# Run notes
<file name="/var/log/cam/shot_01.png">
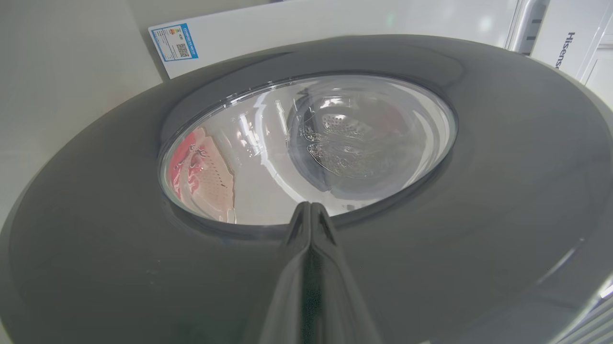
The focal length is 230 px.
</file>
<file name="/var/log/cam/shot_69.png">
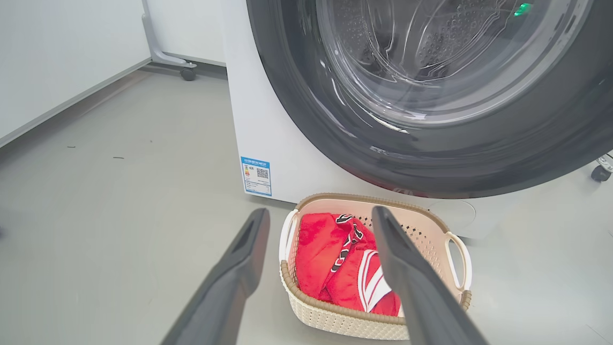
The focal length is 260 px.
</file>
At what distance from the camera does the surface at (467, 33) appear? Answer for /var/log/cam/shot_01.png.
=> 355 mm
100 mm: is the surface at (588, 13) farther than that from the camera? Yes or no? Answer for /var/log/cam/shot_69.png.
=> yes
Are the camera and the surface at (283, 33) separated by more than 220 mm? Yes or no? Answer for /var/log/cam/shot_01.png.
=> yes
